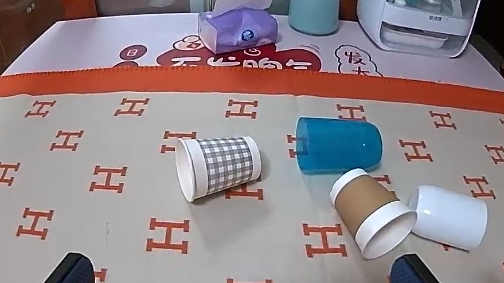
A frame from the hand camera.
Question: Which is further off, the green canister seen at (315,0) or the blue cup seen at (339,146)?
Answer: The green canister

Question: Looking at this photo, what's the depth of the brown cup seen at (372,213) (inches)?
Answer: 13.0 inches

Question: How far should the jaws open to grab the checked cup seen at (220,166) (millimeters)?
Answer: 60 millimeters

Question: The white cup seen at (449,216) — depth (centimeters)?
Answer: 33.9 centimeters

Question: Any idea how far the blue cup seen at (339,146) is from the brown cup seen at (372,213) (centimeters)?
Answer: 11.0 centimeters

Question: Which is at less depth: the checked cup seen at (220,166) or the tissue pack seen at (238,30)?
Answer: The checked cup

